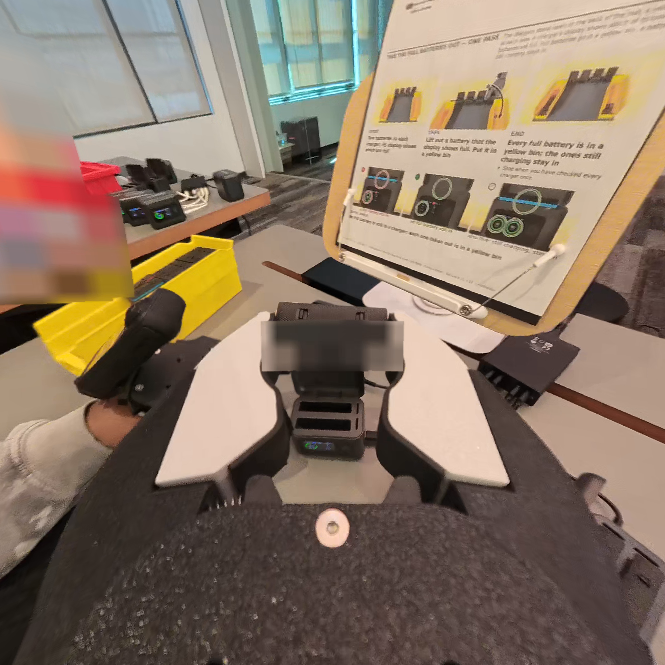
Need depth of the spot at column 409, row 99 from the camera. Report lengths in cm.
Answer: 32.1 centimetres
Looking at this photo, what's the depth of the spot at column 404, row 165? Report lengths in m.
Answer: 0.337 metres
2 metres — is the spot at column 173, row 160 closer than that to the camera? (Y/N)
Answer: N
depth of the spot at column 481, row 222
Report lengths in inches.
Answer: 11.3 inches
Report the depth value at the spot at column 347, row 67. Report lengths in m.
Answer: 4.648 metres
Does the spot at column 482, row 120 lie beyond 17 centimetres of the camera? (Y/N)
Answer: Y
